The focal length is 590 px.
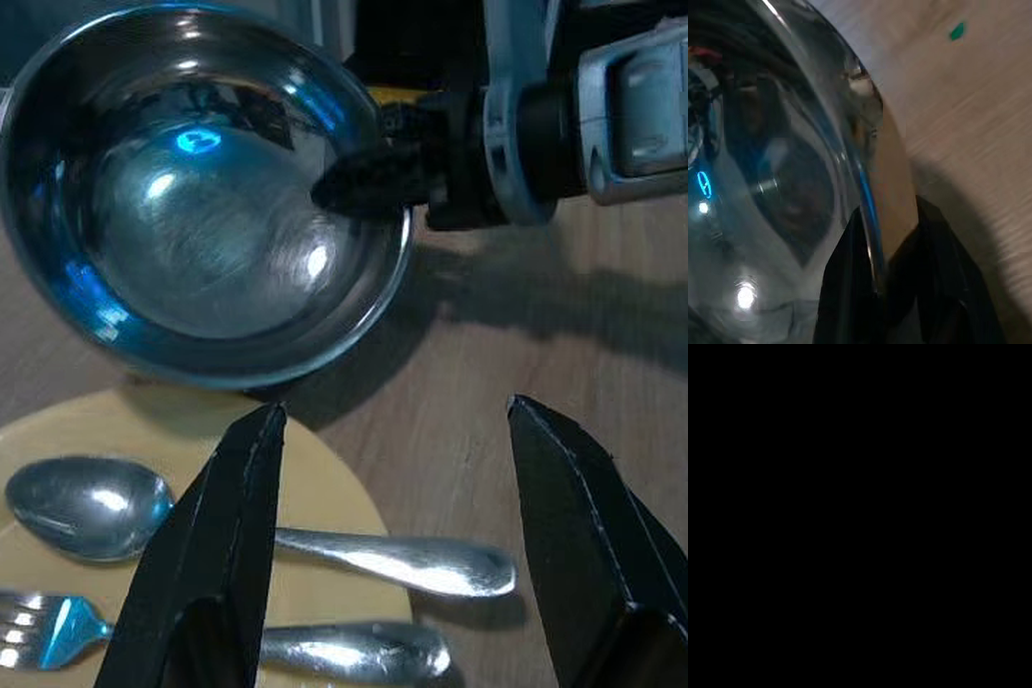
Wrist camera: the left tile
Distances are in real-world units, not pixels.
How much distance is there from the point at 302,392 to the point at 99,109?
6.07 inches

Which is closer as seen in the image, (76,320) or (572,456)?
(572,456)

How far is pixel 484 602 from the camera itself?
7.69 inches

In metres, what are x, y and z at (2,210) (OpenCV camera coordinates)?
(-0.137, -0.054, 0.234)

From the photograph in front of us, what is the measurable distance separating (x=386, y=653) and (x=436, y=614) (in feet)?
0.080

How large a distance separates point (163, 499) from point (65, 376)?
0.296 feet

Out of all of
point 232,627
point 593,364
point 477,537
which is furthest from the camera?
point 593,364

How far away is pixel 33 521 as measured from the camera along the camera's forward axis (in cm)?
21.1

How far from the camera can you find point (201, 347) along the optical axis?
25.7 centimetres

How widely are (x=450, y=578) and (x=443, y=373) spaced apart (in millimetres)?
102

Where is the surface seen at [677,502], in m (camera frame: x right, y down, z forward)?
(0.128, 0.061, 0.226)

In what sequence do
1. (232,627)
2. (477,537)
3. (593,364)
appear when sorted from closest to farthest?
(232,627) → (477,537) → (593,364)

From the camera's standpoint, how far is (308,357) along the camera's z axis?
0.852 ft

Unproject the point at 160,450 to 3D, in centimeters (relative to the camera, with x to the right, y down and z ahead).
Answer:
(-7.3, 4.3, 23.3)

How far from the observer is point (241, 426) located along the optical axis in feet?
0.311

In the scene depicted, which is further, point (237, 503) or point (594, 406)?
point (594, 406)

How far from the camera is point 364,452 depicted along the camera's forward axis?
24.2 centimetres

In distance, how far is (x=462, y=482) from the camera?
0.759 feet

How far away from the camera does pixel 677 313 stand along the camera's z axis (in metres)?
0.289

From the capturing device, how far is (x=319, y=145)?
0.291 m

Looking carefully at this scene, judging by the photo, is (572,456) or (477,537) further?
(477,537)

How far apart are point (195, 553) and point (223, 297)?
20.9 centimetres
